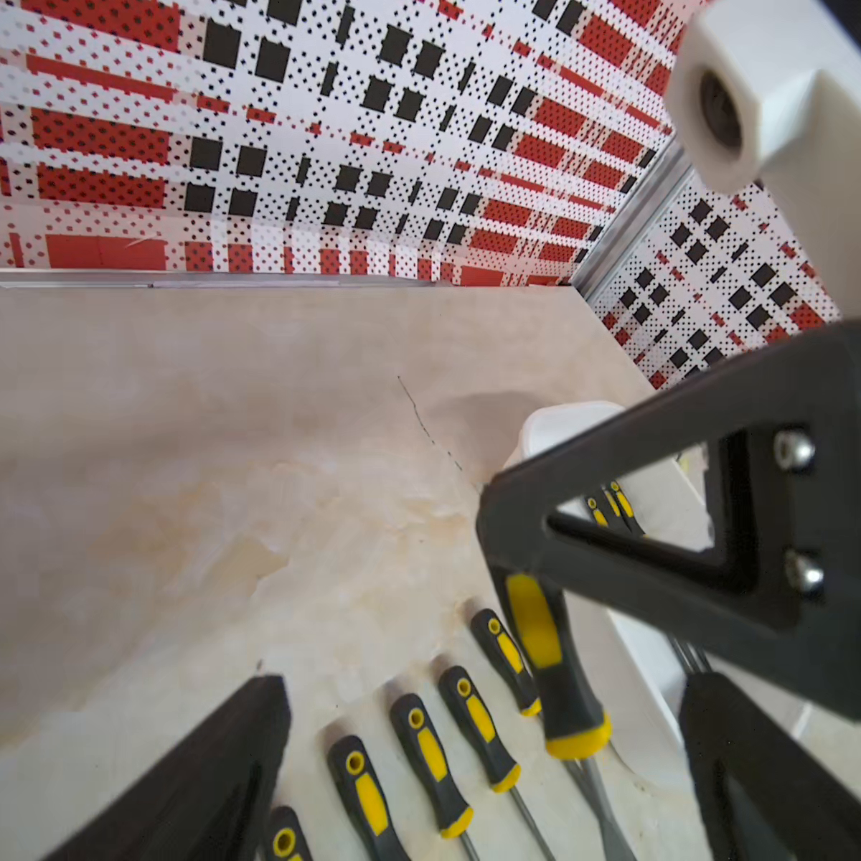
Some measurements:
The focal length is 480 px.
1. what's the side-to-side gap from the fingers to the handle at (469, 712)
[cm]
Close to 0.8 cm to the left.
2. How far is the handle at (469, 712) from me, looking through this camera in cm?
The camera is 25.8 cm from the handle at (469, 712).
3. What's the vertical misalignment between the gripper heading and the handle at (469, 712), seen in the wrist cam in cm?
It's 15.7 cm down.
